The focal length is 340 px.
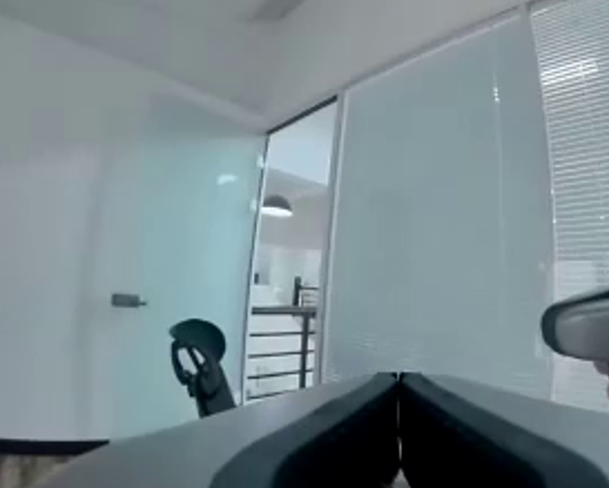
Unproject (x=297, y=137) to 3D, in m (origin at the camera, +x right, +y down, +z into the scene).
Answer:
(-0.065, -0.769, 2.382)

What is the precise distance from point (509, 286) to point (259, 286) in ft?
6.29

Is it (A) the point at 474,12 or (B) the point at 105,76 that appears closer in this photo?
(A) the point at 474,12

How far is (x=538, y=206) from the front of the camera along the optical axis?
0.92 m

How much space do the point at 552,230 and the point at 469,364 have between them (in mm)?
551

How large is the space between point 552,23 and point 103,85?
8.191ft

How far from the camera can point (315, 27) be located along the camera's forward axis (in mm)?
2211

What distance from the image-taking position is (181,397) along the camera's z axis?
2217 mm

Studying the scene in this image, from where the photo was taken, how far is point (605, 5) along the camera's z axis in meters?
0.71

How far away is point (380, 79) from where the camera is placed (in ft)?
5.31

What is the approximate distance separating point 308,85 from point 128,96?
120.2 centimetres

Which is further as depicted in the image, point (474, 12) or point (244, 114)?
point (244, 114)

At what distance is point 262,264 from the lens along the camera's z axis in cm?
260.3

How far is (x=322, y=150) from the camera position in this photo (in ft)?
7.16

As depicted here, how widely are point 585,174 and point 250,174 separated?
219.6 centimetres

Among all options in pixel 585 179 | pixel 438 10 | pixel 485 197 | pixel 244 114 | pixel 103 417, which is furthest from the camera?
pixel 244 114

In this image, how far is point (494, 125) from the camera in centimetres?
107.3

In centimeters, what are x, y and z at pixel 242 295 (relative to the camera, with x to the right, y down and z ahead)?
(-45.3, 37.0, 248.7)

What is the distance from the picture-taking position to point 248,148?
2.56 m

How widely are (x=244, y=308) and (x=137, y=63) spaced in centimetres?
186.3

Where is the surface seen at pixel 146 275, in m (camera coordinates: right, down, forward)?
(-1.005, 0.204, 2.145)

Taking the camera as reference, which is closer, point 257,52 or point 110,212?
point 110,212

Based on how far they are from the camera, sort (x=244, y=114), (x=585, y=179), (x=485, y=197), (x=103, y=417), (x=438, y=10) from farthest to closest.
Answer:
(x=244, y=114) > (x=103, y=417) > (x=438, y=10) > (x=485, y=197) > (x=585, y=179)
